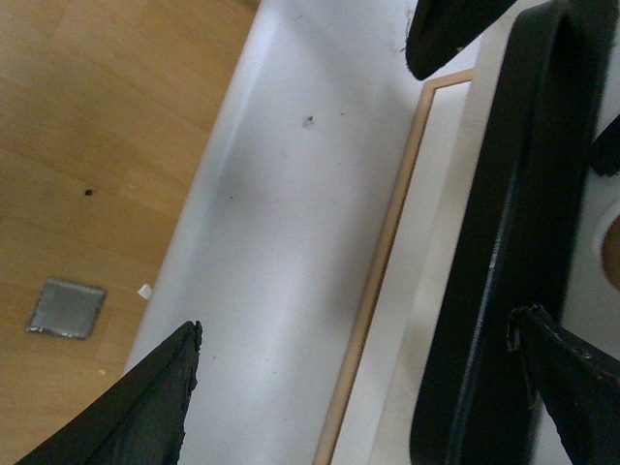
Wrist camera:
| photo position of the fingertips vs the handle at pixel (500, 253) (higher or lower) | Lower. |
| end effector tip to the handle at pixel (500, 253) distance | 48 mm. |
